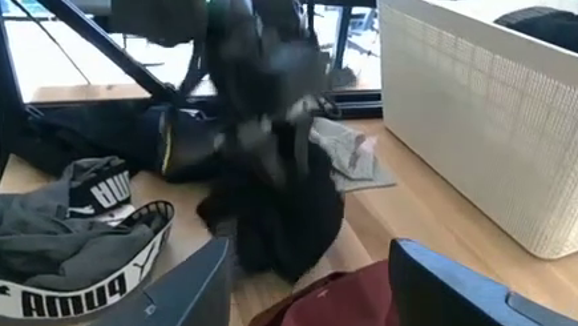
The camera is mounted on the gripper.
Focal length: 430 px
So which is further, the point at 497,189 or the point at 162,43?
Answer:
the point at 497,189
Is the camera closer to the point at 210,64 than to the point at 509,313? (yes/no)
Answer:
no
Estimate how far the point at 210,64 lies from the point at 497,189 in the physical scene.
Answer:
~13.4 in
Determine whether the point at 68,181 is located at a distance greater than 8 in from the camera. (yes/no)
Answer:
yes
distance camera the point at 526,161
Answer:
~16.6 in
depth of the point at 233,181
Answer:
~15.2 in
